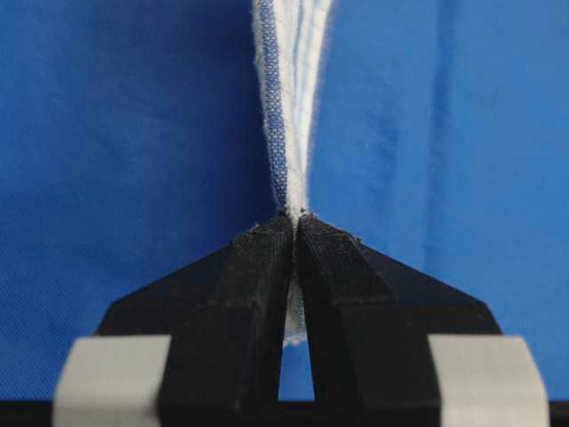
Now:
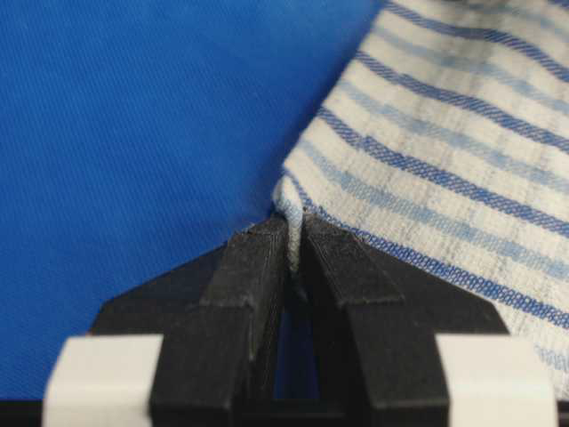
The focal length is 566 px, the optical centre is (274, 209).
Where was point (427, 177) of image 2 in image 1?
out of view
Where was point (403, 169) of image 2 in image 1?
out of view
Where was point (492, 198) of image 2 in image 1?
out of view
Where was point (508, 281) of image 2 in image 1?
out of view
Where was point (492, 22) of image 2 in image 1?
out of view
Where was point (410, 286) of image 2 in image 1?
on the gripper
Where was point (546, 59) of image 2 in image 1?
out of view
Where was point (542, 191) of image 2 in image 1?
out of view
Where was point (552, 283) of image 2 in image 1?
out of view
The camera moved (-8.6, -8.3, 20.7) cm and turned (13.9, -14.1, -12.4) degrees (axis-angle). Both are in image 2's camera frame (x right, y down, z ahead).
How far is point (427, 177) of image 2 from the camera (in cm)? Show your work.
In image 1: out of view, so can't triangulate
Depth by eye ≈ 16.9 cm
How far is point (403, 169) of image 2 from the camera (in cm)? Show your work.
In image 1: out of view, so can't triangulate
Depth by eye ≈ 17.1 cm
